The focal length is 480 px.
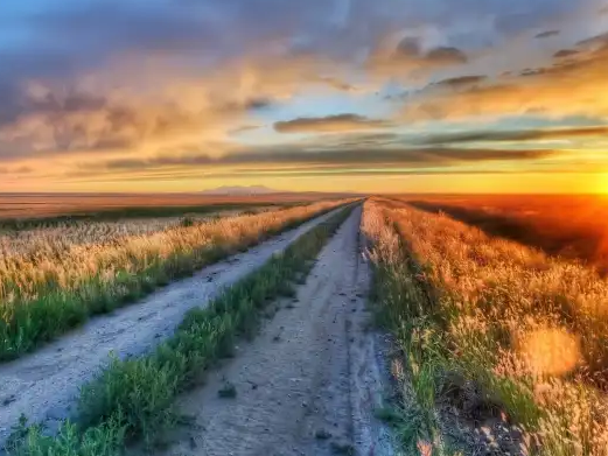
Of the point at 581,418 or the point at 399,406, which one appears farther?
the point at 399,406

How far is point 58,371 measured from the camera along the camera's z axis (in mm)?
7627

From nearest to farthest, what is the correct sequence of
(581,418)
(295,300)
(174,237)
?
(581,418) < (295,300) < (174,237)

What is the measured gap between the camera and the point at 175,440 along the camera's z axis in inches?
223

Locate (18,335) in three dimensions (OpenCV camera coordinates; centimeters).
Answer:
(-527, 197, 893)

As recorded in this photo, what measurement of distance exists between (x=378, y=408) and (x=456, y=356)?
1.81 m

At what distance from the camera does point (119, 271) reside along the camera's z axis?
14664mm

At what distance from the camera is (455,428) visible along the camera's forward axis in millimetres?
5951

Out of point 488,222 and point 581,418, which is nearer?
point 581,418

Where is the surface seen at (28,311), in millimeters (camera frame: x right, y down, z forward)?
(-5396, 1640, 9474)

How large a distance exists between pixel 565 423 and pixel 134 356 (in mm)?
6284

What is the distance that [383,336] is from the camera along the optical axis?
402 inches

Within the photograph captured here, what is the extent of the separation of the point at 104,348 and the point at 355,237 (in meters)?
24.8

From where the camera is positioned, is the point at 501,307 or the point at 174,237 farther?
the point at 174,237

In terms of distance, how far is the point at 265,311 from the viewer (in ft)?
39.0

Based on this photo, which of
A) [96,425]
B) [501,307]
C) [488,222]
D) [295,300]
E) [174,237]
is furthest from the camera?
[488,222]

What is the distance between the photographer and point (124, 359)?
799 centimetres

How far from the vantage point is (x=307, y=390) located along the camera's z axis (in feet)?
24.4

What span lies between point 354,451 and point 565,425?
2.22m

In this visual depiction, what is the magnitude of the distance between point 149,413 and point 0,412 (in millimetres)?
1973

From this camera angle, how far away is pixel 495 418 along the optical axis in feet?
20.1

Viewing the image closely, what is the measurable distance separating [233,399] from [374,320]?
496cm

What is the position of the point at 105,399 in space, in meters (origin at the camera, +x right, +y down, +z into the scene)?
(-2.42, 2.08, 5.95)
